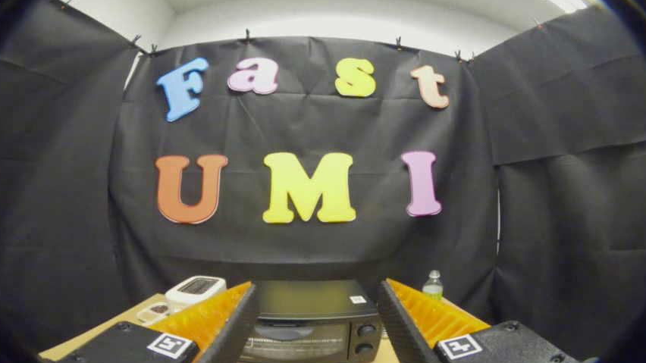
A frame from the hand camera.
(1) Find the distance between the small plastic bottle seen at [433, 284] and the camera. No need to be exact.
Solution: 554 millimeters
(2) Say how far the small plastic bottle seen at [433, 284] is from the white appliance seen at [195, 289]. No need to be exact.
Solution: 627 millimeters
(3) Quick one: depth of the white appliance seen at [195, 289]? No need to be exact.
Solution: 532 millimeters
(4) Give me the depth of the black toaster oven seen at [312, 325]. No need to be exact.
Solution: 371 millimeters
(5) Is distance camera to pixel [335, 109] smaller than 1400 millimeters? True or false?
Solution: True
